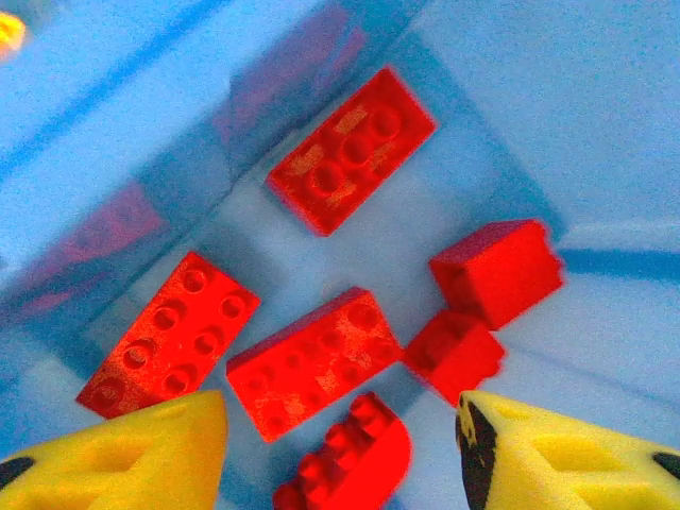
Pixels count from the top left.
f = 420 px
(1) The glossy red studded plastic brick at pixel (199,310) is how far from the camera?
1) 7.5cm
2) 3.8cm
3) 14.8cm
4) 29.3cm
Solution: 3
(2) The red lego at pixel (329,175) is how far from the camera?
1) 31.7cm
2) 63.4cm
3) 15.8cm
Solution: 3
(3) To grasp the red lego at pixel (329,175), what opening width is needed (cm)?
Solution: 3.1cm
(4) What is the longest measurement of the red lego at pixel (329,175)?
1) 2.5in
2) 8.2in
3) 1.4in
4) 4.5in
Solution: 1
